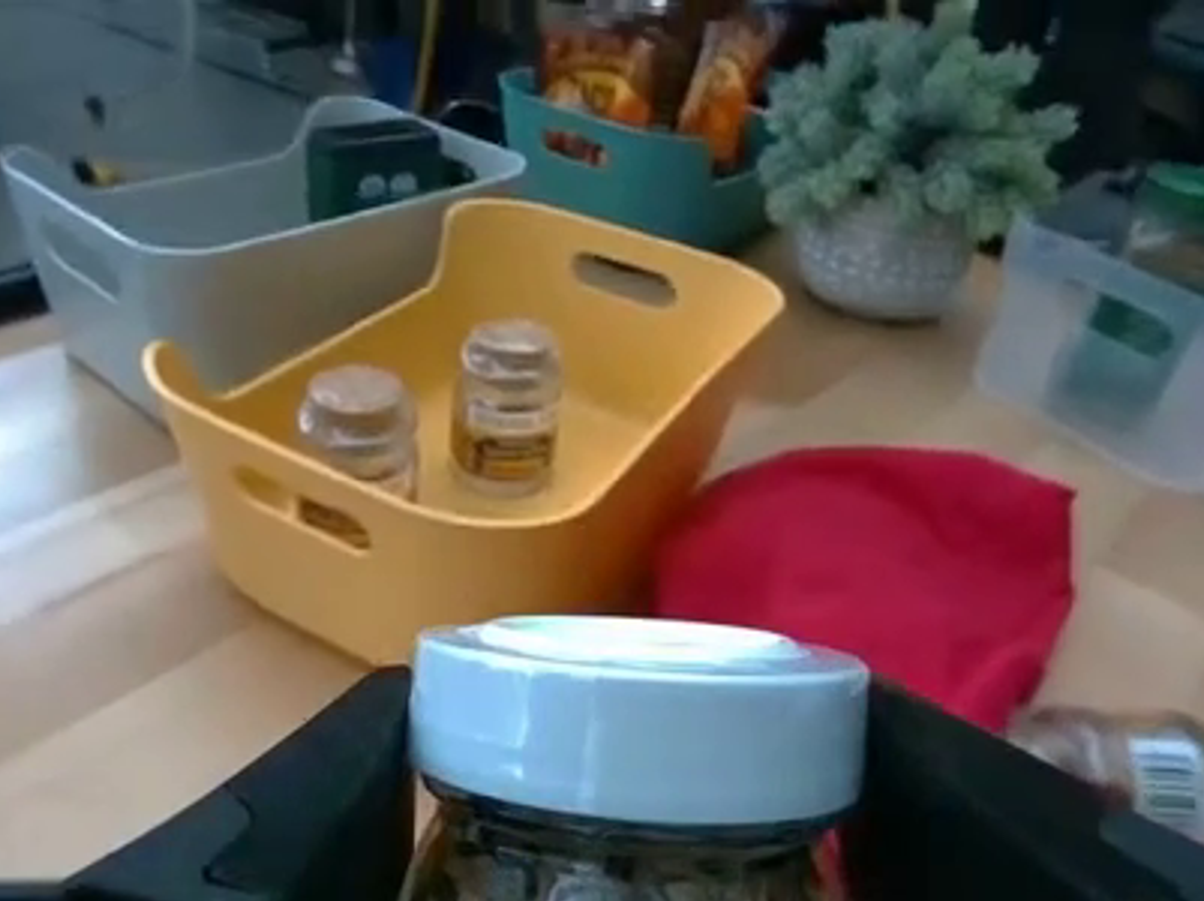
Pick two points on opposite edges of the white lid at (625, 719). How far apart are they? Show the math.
Actual size ~ 4.0 cm
Edge pixels: (412, 702), (863, 739)
Apparent size = sqrt((863 - 412)**2 + (739 - 702)**2) = 453 px
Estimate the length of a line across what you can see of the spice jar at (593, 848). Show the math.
Actual size ~ 3.4 cm
Edge pixels: (421, 848), (809, 848)
Apparent size = 809 - 421 = 388 px
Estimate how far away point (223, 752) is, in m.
0.271
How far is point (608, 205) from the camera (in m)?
0.537
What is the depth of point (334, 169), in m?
0.432
